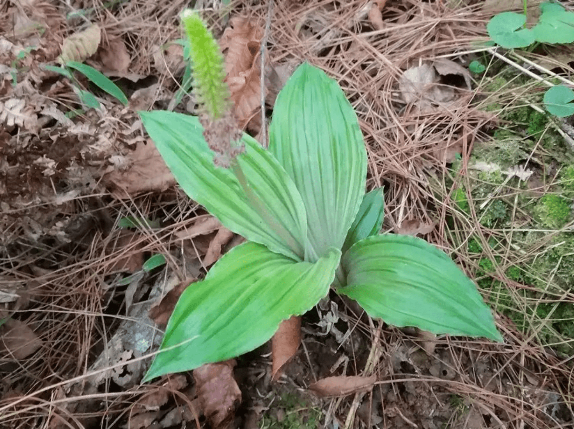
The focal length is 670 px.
the broad green leaf seen at x=321, y=154 or the brown fallen leaf seen at x=243, y=69 in front	the broad green leaf
estimated depth of the small round leaf seen at x=509, y=30	49.5 cm
distance camera to the green flower spike seen at x=211, y=92	31.1 cm
d(the green flower spike seen at x=211, y=92, the green sprout seen at x=294, y=224)	11.6 cm
range to the green sprout seen at x=294, y=224	40.0 cm
camera-to-spot at pixel x=465, y=61 distance	52.1 cm
the leaf stem seen at x=264, y=211 z distance from camera	37.8 cm
